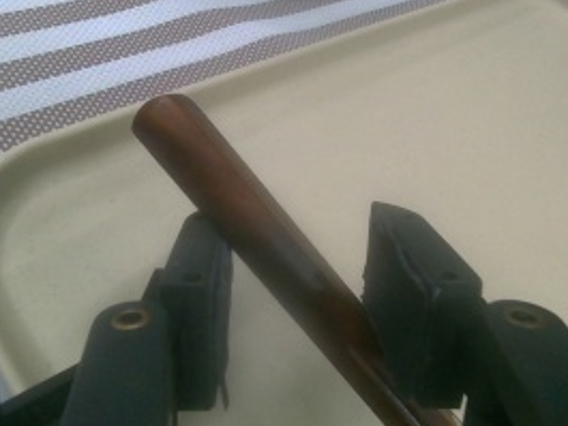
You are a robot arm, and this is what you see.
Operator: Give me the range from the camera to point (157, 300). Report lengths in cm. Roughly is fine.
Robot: About 7 centimetres.
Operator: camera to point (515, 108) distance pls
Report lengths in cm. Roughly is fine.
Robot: About 23 centimetres.
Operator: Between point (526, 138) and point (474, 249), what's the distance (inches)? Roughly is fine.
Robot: About 3 inches.
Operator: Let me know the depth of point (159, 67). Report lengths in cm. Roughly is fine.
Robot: About 17 centimetres.
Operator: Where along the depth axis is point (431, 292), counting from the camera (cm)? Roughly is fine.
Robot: About 7 centimetres.
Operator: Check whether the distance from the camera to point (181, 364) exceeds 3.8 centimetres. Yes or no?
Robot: Yes.
